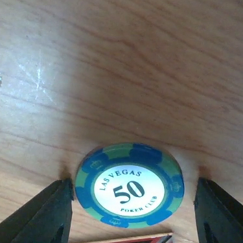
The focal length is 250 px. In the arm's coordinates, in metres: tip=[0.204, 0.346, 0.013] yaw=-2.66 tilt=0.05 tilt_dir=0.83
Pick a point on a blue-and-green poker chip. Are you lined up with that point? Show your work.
Blue-and-green poker chip: pixel (130, 185)
Going straight down, the gripper lands at: (133, 193)
Error right in the picture ≈ -0.001 m
Error up in the picture ≈ 0.009 m
Picture right, in the arm's axes = (cos(yaw), sin(yaw)) = (cos(-2.66), sin(-2.66)) = (-0.886, -0.463)
Picture up, in the arm's axes = (-sin(yaw), cos(yaw)) = (0.463, -0.886)
Move = error right × picture right + error up × picture up = -0.001 × (-0.886, -0.463) + 0.009 × (0.463, -0.886) = (0.005, -0.008) m
New position = tip + move = (0.204, 0.346) + (0.005, -0.008) = (0.209, 0.338) m
Distance to move = √(0.005² + (-0.008)²) = 0.009 m
Lined up (within 0.02 m)? 0.009 < 0.02, so yes
